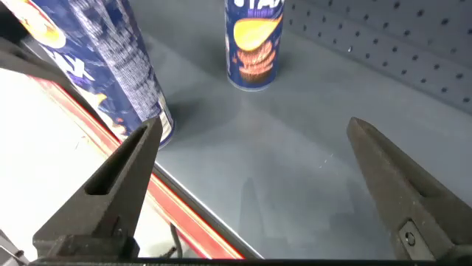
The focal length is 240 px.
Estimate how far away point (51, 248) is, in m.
0.060
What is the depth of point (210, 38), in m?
0.363
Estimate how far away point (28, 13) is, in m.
0.121
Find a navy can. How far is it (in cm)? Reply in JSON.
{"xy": [85, 32], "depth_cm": 13.0}
